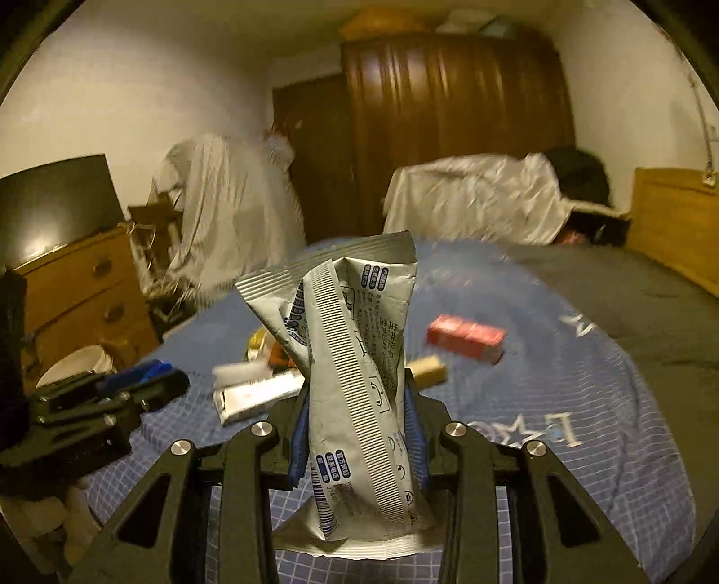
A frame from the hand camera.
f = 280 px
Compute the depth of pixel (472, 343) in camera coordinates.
The depth is 387 millimeters.
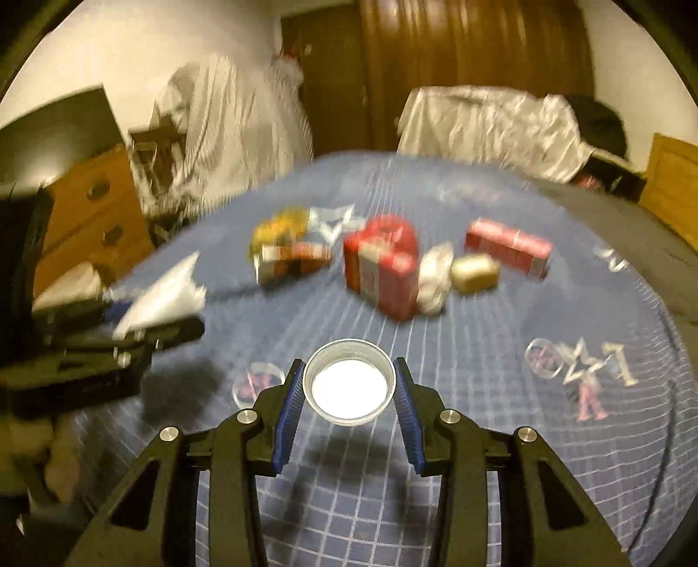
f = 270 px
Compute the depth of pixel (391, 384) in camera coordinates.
The depth is 107 millimeters.
